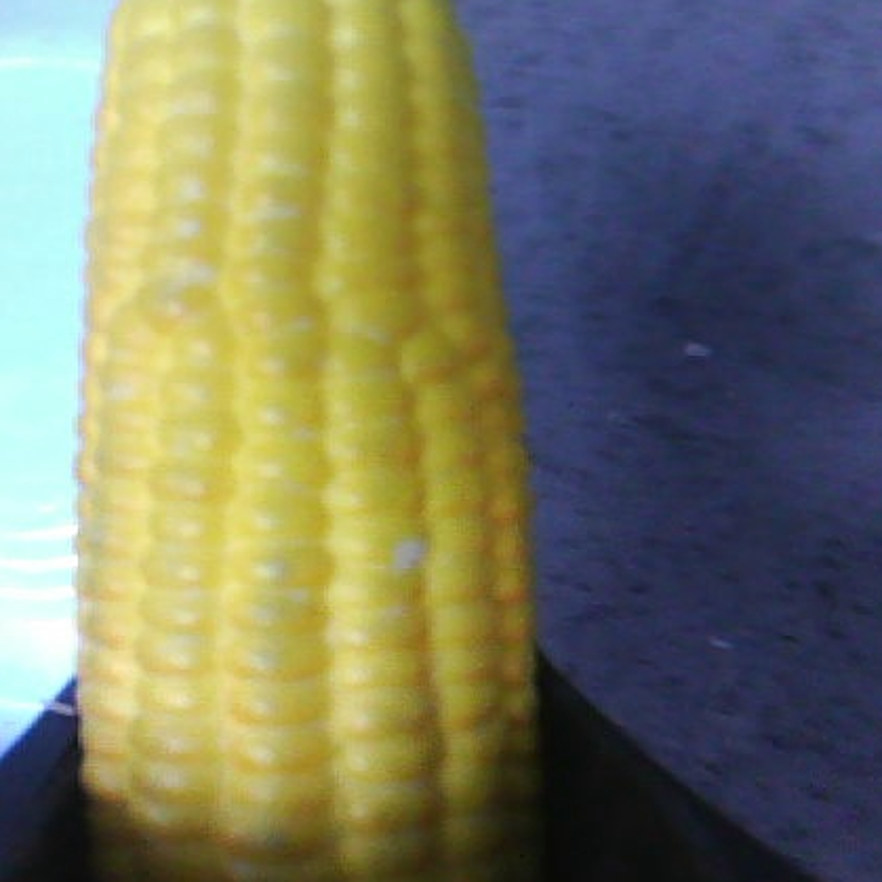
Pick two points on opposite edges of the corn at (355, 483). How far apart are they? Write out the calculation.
Physical size ≈ 4.0 cm
Opposite edges: (82, 487), (526, 481)
Apparent size = √((526 − 82)² + (487 − 481)²) = 444 px
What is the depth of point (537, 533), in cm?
22.1
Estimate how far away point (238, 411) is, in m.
0.086
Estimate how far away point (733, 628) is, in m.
0.212
